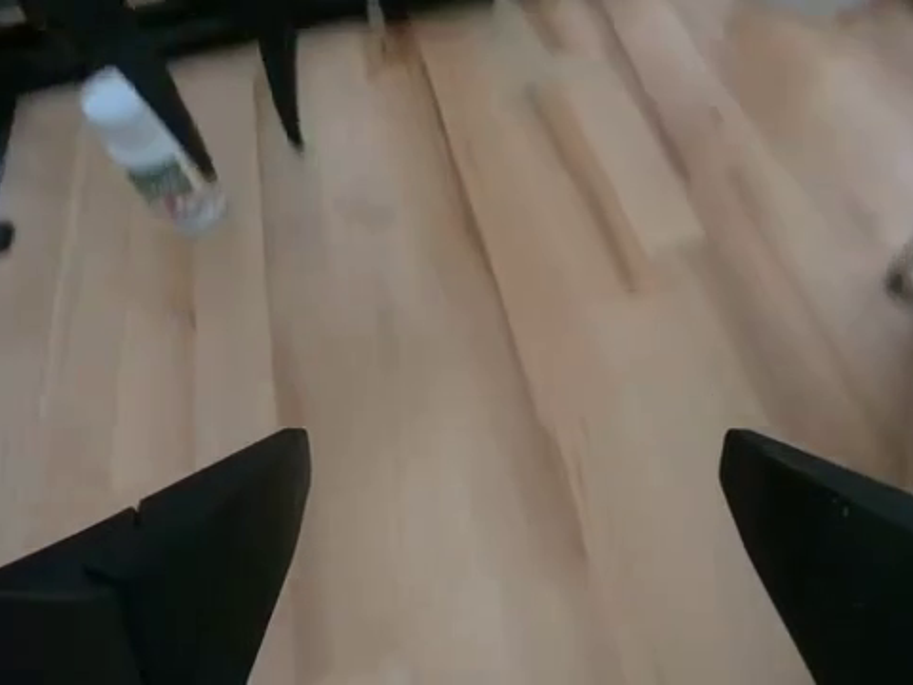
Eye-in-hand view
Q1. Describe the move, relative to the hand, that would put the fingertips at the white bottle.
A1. left by 0.20 m, then up by 0.04 m, then forward by 0.28 m

